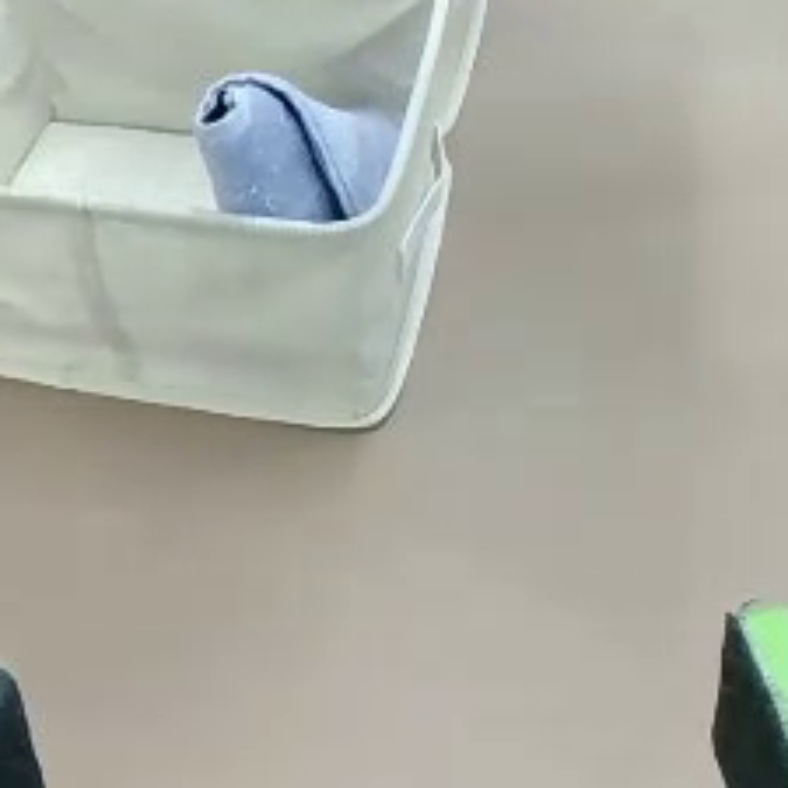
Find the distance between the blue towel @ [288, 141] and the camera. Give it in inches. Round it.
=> 22 in
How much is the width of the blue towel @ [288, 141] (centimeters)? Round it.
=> 6 cm
